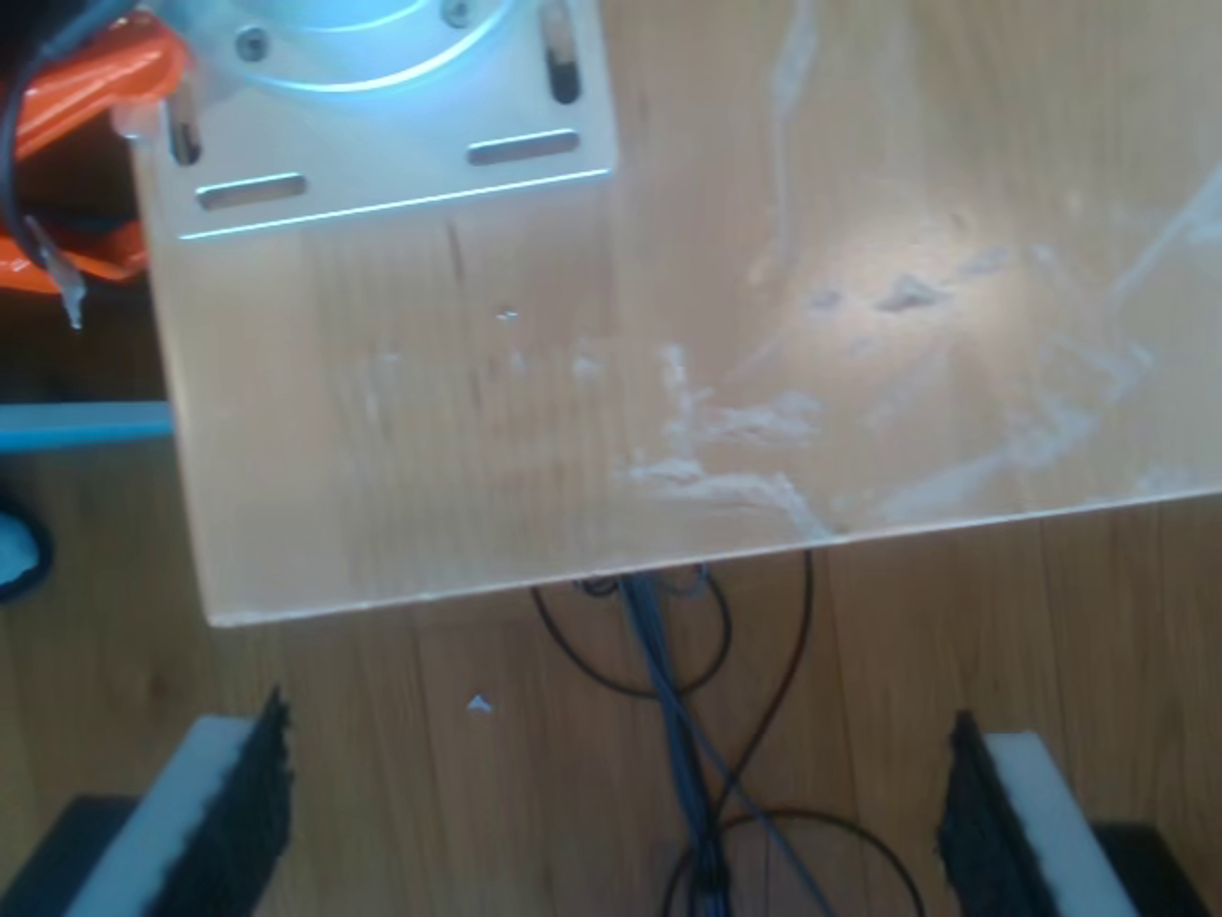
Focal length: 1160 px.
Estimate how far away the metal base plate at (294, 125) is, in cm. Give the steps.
Physical size ≈ 13.1 cm
Edges: (119, 128), (604, 54)
Apparent size = √((604 − 119)² + (128 − 54)²) = 491 px
Depth = focal length × physical size / apparent size = 1160 × 13.1 / 491 = 30.9 cm
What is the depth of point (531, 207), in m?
0.33
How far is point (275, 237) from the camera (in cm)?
32.7
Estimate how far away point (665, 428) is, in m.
0.33
